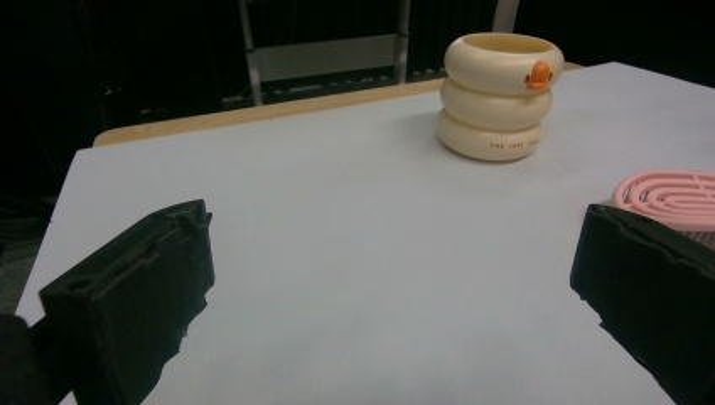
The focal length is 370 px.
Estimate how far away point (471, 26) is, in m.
2.285
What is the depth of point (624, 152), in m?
0.368
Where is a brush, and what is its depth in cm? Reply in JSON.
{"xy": [670, 193], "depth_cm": 25.7}
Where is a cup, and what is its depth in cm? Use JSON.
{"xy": [499, 95], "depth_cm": 31.2}
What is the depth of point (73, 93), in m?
1.072
